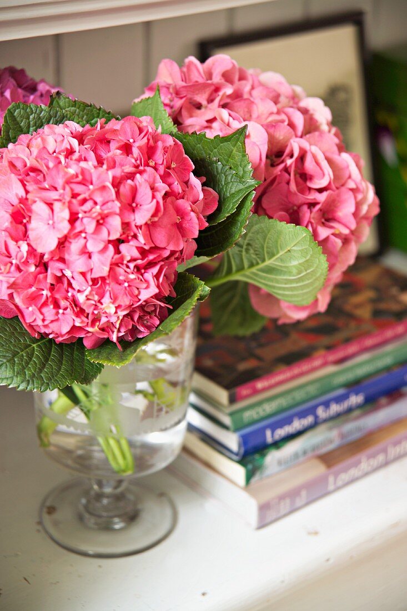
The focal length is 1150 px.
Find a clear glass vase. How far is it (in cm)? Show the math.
Position in the image: (116, 448)
Edges: (78, 553), (192, 315)
Size in pixels = √((192 − 78)² + (553 − 315)²) = 264 px
Physical size ≈ 15.1 cm
Distance from the camera = focal length × physical size / size in pixels = 1150 × 15.1 / 264 = 65.8 cm
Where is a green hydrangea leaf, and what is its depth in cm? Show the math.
Position in the image: (175, 318)
Edges: (104, 364), (204, 284)
Size in pixels = √((204 − 104)² + (364 − 284)²) = 128 px
Physical size ≈ 6.1 cm
Distance from the camera = focal length × physical size / size in pixels = 1150 × 6.1 / 128 = 54.8 cm
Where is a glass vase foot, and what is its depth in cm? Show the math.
Position in the image: (107, 517)
Edges: (40, 514), (175, 519)
Size in pixels = √((175 − 40)² + (519 − 514)²) = 135 px
Physical size ≈ 8.2 cm
Distance from the camera = focal length × physical size / size in pixels = 1150 × 8.2 / 135 = 69.9 cm
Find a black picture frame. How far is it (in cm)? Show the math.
Position in the image: (316, 29)
Edges: (275, 28), (382, 244)
Size in pixels = √((382 − 275)² + (244 − 28)²) = 241 px
Physical size ≈ 18.6 cm
Distance from the camera = focal length × physical size / size in pixels = 1150 × 18.6 / 241 = 88.8 cm
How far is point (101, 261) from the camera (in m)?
0.52
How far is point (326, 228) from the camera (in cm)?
60.6
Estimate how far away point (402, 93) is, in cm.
91.8
